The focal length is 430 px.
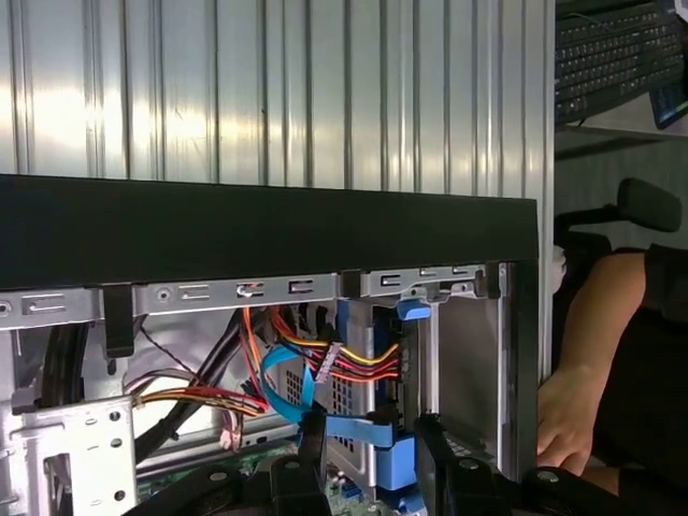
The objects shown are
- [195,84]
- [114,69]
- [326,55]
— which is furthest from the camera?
[326,55]

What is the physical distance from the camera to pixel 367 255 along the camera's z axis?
193 mm

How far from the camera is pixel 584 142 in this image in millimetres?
1289

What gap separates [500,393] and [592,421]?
335 mm

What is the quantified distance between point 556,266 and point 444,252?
718mm

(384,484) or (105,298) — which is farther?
(384,484)

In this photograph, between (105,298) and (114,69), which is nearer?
(105,298)

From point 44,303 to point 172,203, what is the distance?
5.2 centimetres

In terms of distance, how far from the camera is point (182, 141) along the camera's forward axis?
0.315m

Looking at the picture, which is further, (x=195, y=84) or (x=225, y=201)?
(x=195, y=84)

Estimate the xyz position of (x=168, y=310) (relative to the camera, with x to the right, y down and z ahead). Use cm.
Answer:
(-6.5, 1.7, 15.6)

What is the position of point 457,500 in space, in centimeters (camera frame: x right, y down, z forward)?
(2.5, 5.3, 9.4)

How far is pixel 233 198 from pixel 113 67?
0.675ft

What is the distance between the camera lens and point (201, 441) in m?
0.323

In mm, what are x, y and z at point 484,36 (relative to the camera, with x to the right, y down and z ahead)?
(155, -250, 464)

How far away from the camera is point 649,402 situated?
687mm

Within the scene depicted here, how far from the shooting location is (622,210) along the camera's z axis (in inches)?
33.05

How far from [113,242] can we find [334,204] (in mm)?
87

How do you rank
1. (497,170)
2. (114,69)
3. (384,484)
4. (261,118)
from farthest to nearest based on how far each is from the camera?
(497,170) > (261,118) > (114,69) > (384,484)

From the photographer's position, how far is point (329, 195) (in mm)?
182

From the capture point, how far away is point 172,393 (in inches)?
9.77

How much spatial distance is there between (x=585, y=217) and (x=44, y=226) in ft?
3.797

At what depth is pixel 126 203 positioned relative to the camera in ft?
0.475
